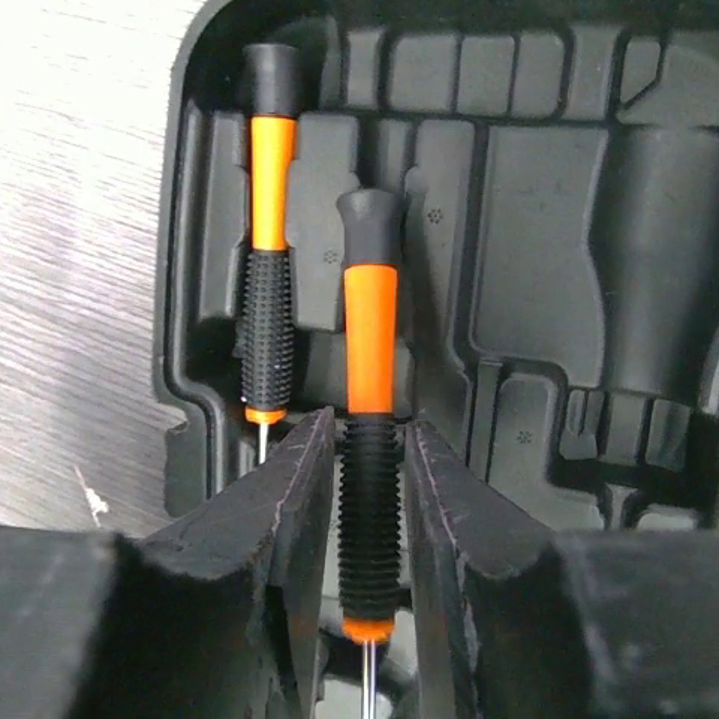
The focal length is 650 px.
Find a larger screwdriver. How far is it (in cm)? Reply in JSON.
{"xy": [369, 208], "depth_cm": 14.2}
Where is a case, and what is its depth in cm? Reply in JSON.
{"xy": [704, 351], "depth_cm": 14.0}
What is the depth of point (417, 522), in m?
0.119
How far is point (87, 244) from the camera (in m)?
0.211
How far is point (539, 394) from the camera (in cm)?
15.0
